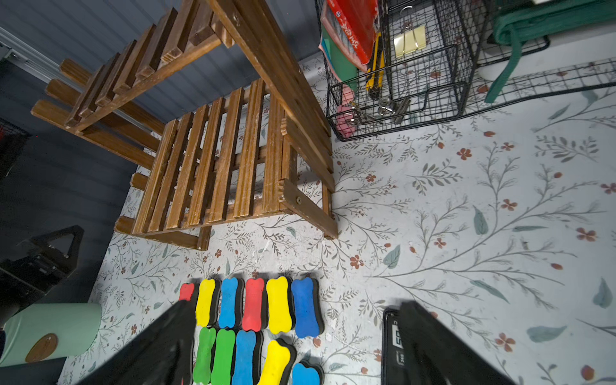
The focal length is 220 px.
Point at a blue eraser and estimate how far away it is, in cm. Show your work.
Location: (304, 287)
Edges: (294, 308), (319, 306)
Apparent size = √((319 - 294)² + (308 - 306)²) = 25 px
Physical size ≈ 3.6 cm
Distance = focal length × physical size / apparent size = 220 × 3.6 / 25 = 31.7 cm
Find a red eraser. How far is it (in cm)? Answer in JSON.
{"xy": [255, 285], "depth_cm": 36.0}
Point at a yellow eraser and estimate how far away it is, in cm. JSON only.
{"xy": [281, 321], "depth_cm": 31.8}
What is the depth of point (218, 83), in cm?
65.1
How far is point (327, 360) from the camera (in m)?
0.290
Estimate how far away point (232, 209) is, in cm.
27.2
